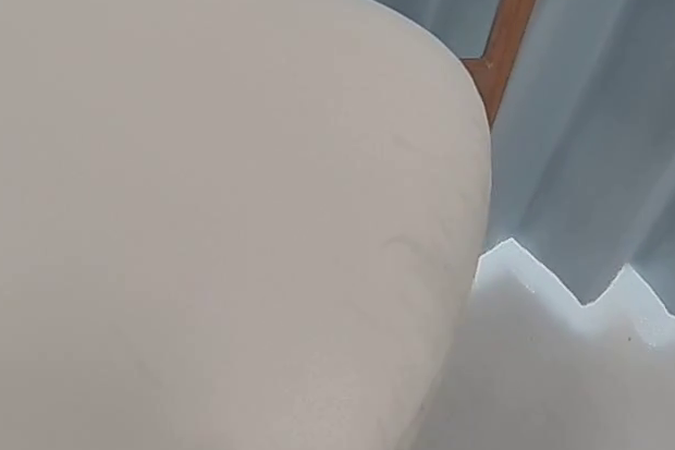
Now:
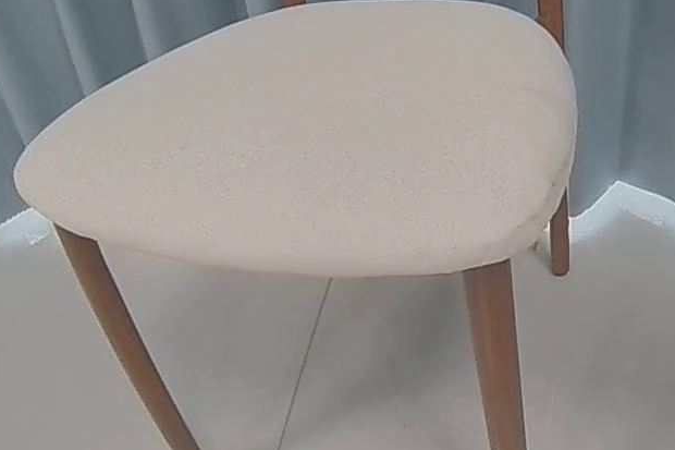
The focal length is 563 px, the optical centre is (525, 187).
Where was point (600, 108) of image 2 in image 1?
[520, 162]
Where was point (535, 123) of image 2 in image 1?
[398, 322]
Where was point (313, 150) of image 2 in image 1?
[32, 259]
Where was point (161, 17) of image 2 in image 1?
out of view
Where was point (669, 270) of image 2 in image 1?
[534, 363]
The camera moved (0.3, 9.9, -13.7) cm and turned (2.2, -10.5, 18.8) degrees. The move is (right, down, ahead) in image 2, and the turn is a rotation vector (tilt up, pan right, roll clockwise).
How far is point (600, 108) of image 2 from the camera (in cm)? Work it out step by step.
In image 1: (520, 162)
Lens distortion: small
Corrected for the turn = (520, 162) rotated by (-2.2, 10.5, -18.8) degrees = (618, 169)
Shift in y = 169 - 108 = 61 px
Pixels from centre = 169 - 187 = -18 px
Depth = (focal length · move down - pixels from centre · move ahead) / shift = (563 · 9.9 - (-18) · (-13.7)) / 61 = (5573.7 - 246.6) / 61 = 5327.1 / 61 = 87.3 cm
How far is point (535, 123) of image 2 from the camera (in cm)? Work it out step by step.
In image 1: (398, 322)
Lens distortion: small
Corrected for the turn = (398, 322) rotated by (-2.2, 10.5, -18.8) degrees = (554, 359)
Shift in y = 359 - 123 = 236 px
Pixels from centre = 359 - 187 = 172 px
Depth = (focal length · move down - pixels from centre · move ahead) / shift = (563 · 9.9 - 172 · (-13.7)) / 236 = (5573.7 - (-2356.4)) / 236 = 7930.1 / 236 = 33.6 cm
